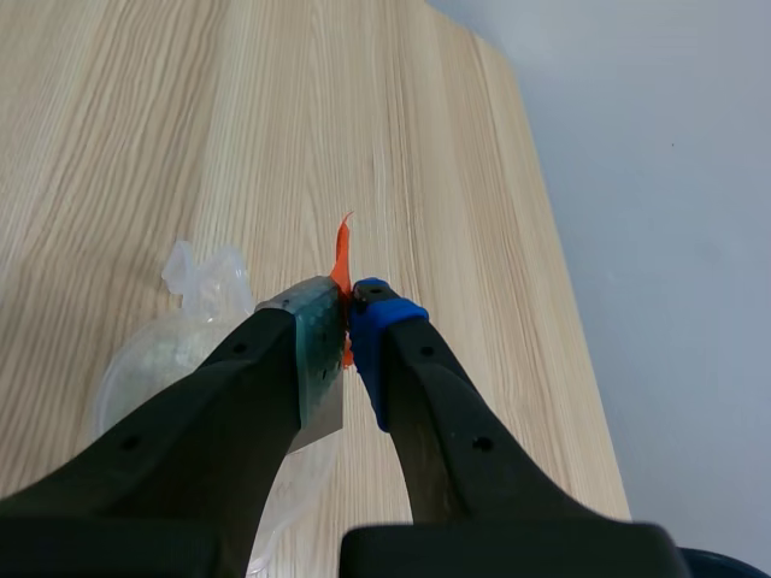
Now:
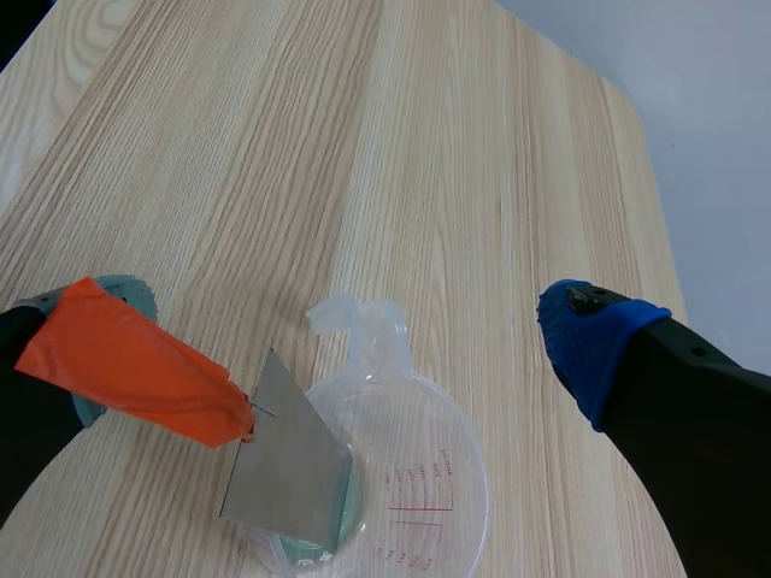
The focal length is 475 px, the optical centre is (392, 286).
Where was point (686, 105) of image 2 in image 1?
[553, 58]
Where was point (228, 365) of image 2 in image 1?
[78, 334]
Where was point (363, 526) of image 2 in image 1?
hidden
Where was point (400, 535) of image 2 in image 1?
hidden
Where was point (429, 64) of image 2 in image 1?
[290, 24]
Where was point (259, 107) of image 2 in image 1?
[98, 71]
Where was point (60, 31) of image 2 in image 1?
out of view
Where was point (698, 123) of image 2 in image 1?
[565, 75]
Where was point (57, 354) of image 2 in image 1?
moved
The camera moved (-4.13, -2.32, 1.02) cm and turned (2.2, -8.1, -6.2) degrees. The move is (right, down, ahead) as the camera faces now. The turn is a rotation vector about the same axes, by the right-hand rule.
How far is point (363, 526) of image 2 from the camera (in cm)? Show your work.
Match in image 1: hidden, so can't triangulate
Estimated depth ≈ 24.1 cm
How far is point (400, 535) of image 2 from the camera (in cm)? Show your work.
Match in image 1: hidden, so can't triangulate
Estimated depth ≈ 21.5 cm
